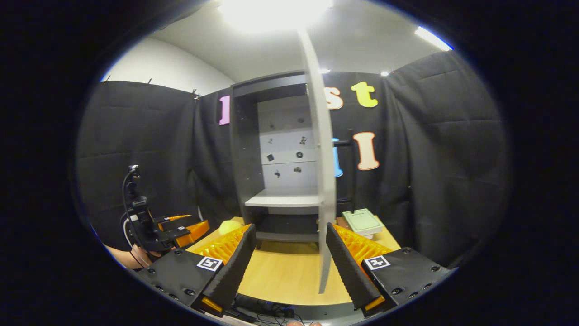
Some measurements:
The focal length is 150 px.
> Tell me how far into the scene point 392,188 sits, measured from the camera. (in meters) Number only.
0.776
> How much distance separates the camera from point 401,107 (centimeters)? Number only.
70.1
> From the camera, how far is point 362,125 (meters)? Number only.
0.836
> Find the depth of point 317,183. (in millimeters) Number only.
720
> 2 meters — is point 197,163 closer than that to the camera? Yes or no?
Yes
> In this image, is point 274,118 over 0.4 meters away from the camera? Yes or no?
Yes
